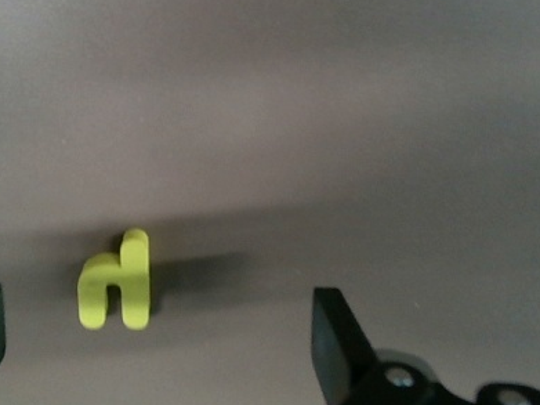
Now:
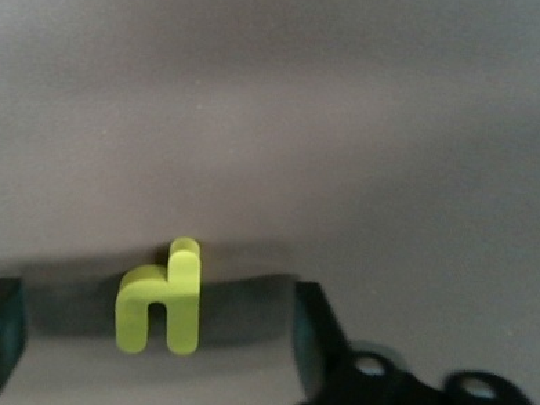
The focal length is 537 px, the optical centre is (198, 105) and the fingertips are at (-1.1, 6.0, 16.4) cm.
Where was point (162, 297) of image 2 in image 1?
[117, 280]
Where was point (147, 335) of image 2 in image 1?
[105, 313]
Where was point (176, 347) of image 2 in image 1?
[130, 323]
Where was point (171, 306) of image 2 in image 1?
[125, 288]
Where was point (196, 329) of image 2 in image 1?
[148, 307]
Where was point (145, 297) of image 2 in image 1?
[103, 281]
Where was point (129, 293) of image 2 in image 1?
[88, 277]
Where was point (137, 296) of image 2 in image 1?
[95, 280]
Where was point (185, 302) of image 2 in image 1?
[137, 284]
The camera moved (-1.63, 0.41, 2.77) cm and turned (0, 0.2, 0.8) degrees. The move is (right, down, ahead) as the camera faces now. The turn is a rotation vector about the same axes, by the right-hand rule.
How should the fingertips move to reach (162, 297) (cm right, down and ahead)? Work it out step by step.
In image 1: (117, 280)
Lens distortion: small
Without the rotation = (117, 280) rotated by (0, -0.2, -0.8) degrees = (118, 281)
Shift in x = 118 − 162 = -44 px
Pixels from centre = 118 − 198 = -80 px
Depth = (focal length × move right − pixels from centre × move ahead) ÷ shift = (537 × (-1.63) − (-80) × 2.77) ÷ (-44) = (-875.31 − (-221.6)) ÷ (-44) = -653.71 ÷ (-44) = 14.9 cm
Right of the camera = (x − centre x) × depth ÷ focal length = (162 − 198) × 14.9 ÷ 537 = -1.0 cm
Down from the camera = (y − centre y) × depth ÷ focal length = (297 − 105) × 14.9 ÷ 537 = 5.3 cm
From the fingertips = (right, down, depth) − fingertips = (-1.0, 5.3, 14.9) − (-1.1, 6.0, 16.4) = (0.1, -0.7, -1.5) cm
Between the fingers? yes
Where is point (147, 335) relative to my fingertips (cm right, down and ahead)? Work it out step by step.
In image 1: (105, 313)
Lens distortion: small
Without the rotation = (105, 313) rotated by (0, -0.2, -0.8) degrees = (106, 314)
Shift in x = 106 − 147 = -41 px
Pixels from centre = 106 − 198 = -92 px
Depth = (focal length × move right − pixels from centre × move ahead) ÷ shift = (537 × (-1.63) − (-92) × 2.77) ÷ (-41) = (-875.31 − (-254.84)) ÷ (-41) = -620.47 ÷ (-41) = 15.1 cm
Right of the camera = (x − centre x) × depth ÷ focal length = (147 − 198) × 15.1 ÷ 537 = -1.4 cm
Down from the camera = (y − centre y) × depth ÷ focal length = (335 − 105) × 15.1 ÷ 537 = 6.5 cm
From the fingertips = (right, down, depth) − fingertips = (-1.4, 6.5, 15.1) − (-1.1, 6.0, 16.4) = (-0.3, 0.5, -1.3) cm
Between the fingers? yes
